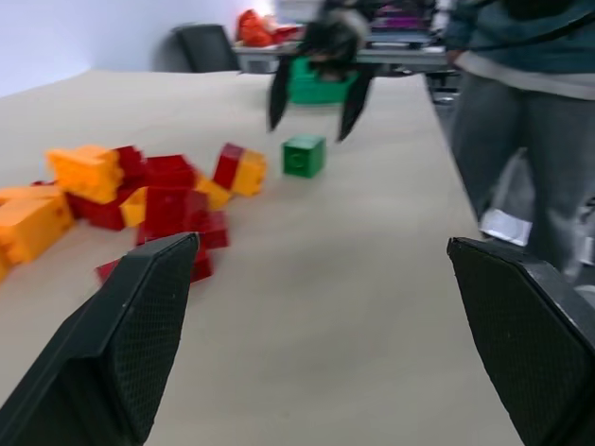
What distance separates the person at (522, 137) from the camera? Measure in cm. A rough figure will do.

91 centimeters

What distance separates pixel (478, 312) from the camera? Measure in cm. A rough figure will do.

9 centimeters

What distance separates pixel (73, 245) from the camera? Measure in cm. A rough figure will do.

27 centimeters

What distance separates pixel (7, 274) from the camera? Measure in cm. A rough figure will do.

25 centimeters

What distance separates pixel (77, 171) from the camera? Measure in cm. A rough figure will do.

27 centimeters

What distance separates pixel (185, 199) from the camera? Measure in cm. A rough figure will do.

24 centimeters

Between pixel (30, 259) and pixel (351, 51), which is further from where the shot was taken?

Pixel (351, 51)

